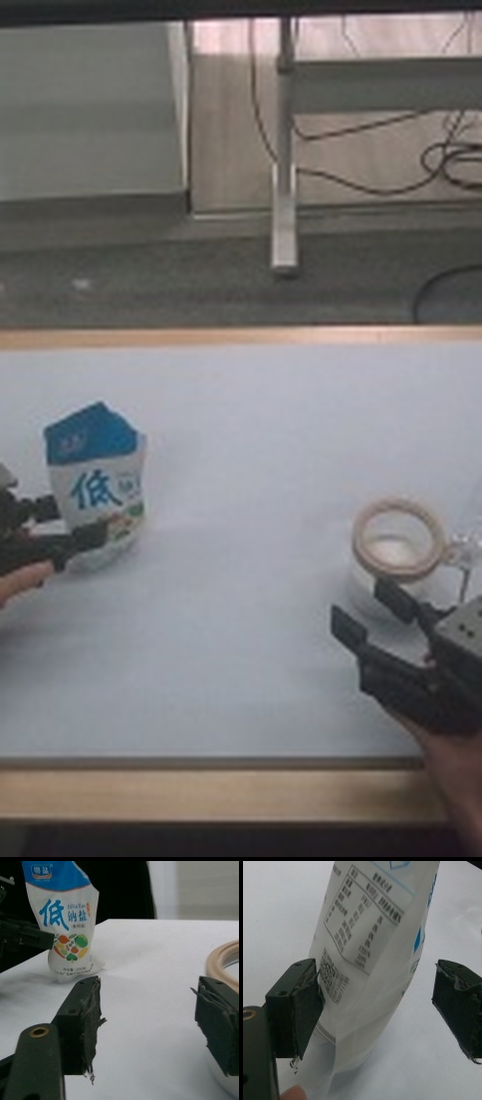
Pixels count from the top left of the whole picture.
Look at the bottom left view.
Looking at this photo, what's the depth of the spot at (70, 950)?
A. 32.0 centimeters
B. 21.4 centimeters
A
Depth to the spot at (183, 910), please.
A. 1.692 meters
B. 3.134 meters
A
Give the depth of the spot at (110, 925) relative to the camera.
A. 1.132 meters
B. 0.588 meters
B
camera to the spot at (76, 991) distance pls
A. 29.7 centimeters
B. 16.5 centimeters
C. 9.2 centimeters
C
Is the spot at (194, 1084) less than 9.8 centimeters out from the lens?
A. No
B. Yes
A
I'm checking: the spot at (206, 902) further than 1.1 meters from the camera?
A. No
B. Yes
B
